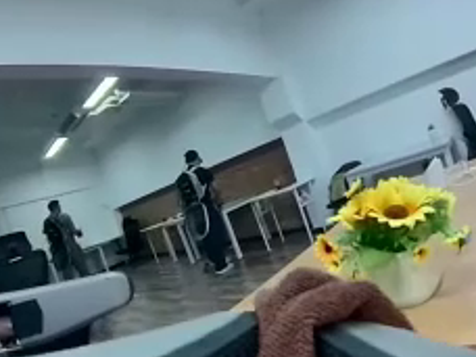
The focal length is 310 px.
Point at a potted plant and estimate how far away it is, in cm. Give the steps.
Pixel: (389, 230)
Opposite edges: (346, 204), (433, 258)
Size in the image = sqrt((433 - 346)**2 + (258 - 204)**2) = 102 px
Real size ~ 13.3 cm
Distance = focal length * real size / size in the image = 310 * 13.3 / 102 = 40.4 cm
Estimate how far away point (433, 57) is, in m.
3.064
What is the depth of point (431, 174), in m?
1.000
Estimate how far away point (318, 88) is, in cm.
383.0
